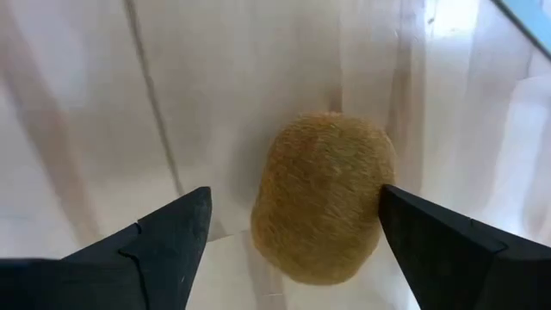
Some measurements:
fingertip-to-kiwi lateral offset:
0.006 m right
